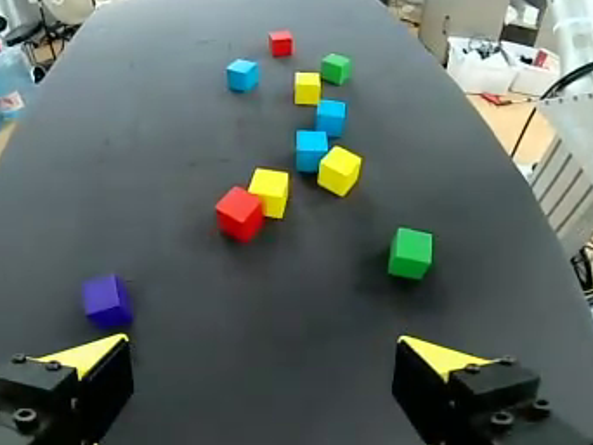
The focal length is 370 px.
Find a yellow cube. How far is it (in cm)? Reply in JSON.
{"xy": [269, 184], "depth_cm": 32.2}
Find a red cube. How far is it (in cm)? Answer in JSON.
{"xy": [241, 208], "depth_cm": 30.6}
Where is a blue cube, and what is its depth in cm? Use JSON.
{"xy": [311, 144], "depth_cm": 35.4}
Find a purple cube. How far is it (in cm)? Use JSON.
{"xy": [108, 305], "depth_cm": 25.2}
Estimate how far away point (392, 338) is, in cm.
25.7
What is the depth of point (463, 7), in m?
1.621
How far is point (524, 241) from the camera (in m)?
0.304
